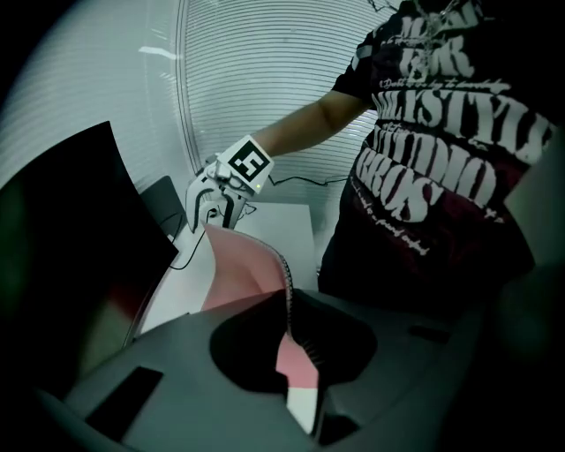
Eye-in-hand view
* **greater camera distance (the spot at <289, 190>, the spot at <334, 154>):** The spot at <289, 190>.
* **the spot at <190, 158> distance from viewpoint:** 563 mm.
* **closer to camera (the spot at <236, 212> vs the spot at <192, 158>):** The spot at <236, 212>.
